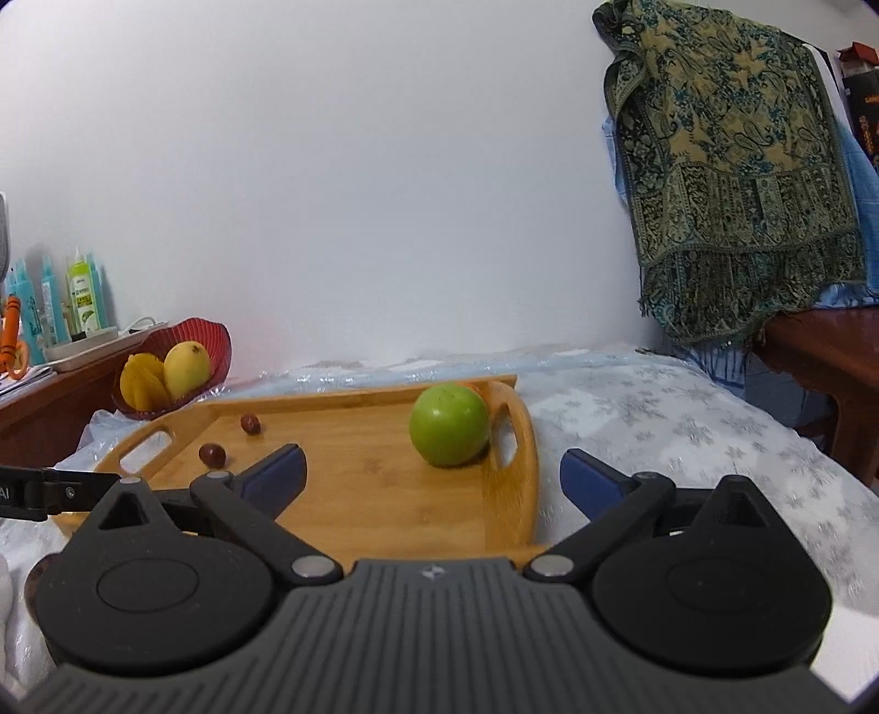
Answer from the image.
If I put my fingers on the right side of the patterned shawl at (736, 184), from the camera's view, are they between the patterned shawl at (736, 184) and the green fruit at (450, 427)?
Answer: no
If the photo were mistakenly rotated 180 degrees and then flipped left-to-right, which side of centre would the patterned shawl at (736, 184) be on, left or right?
Answer: right
